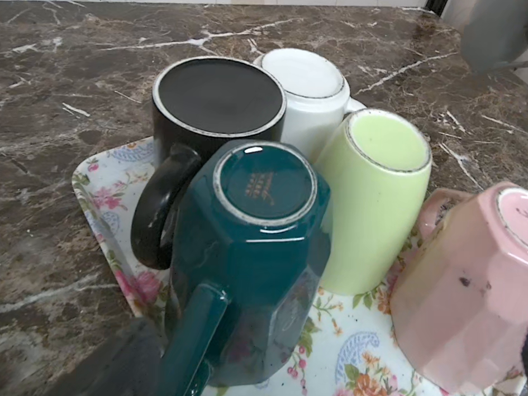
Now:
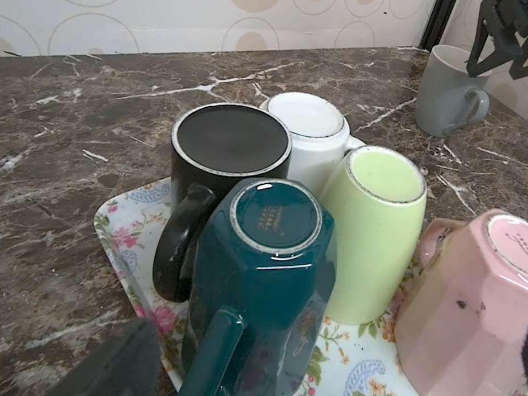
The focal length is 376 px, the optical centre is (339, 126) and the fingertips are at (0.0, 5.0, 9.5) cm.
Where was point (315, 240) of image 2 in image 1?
[309, 211]
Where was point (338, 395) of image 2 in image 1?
[329, 367]
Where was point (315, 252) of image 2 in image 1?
[309, 224]
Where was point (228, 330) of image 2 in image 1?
[210, 306]
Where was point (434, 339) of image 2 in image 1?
[434, 315]
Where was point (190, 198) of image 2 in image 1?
[172, 159]
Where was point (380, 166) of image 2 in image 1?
[382, 132]
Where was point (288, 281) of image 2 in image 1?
[278, 254]
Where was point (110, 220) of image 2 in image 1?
[90, 180]
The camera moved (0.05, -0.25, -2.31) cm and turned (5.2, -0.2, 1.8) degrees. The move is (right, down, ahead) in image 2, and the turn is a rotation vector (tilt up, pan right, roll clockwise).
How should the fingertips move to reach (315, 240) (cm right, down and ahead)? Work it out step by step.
Match in image 1: (309, 211)
Lens distortion: small
Without the rotation = (309, 211) rotated by (-5.2, 0.2, -1.8) degrees = (313, 249)
Shift in y = 249 − 240 = 9 px, too small to triangulate
Depth ≈ 18.5 cm
Right of the camera ≈ -1.2 cm
Down from the camera ≈ 5.3 cm
Offset = (right, down, depth) − fingertips = (-1.2, 5.3, 18.5) − (0.0, 5.0, 9.5) = (-1.2, 0.3, 9.0) cm
Between the fingers? no
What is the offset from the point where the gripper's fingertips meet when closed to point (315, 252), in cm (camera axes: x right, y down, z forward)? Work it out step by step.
Match in image 1: (309, 224)
Lens distortion: small, but non-square pixels can throw off triangulation
Depth ≈ 18.1 cm
Right of the camera ≈ -1.2 cm
Down from the camera ≈ 5.7 cm
Offset = (right, down, depth) − fingertips = (-1.2, 5.7, 18.1) − (0.0, 5.0, 9.5) = (-1.2, 0.7, 8.6) cm
Between the fingers? no
